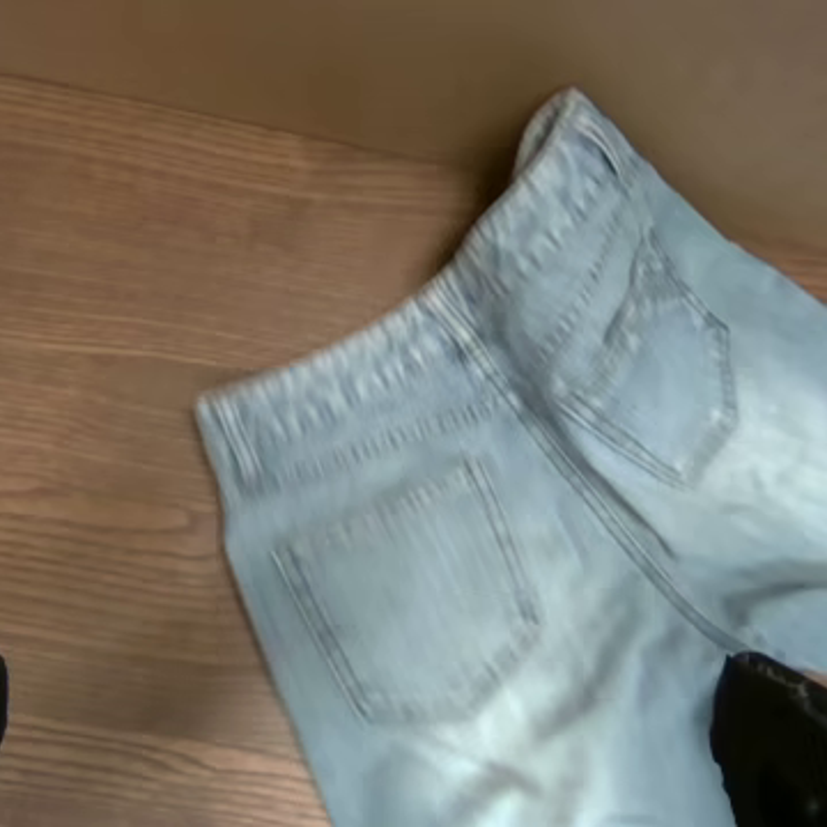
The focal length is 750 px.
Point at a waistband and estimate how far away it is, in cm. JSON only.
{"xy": [462, 299], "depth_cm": 48.1}
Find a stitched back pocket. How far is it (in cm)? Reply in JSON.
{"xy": [412, 593], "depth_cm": 44.0}
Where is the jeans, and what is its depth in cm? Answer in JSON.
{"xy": [621, 472], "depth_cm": 47.1}
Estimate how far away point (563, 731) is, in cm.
43.3
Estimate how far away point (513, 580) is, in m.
0.449
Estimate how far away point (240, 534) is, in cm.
43.4
